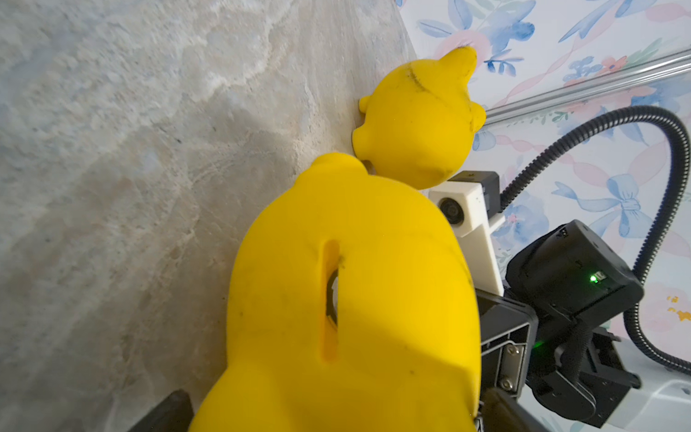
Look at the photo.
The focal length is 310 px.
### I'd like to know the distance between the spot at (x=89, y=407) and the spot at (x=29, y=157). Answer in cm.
Looks like 6.9 cm.

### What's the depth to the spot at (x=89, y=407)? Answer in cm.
8.7 cm, roughly.

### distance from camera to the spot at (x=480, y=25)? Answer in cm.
Somewhere near 62.5 cm.

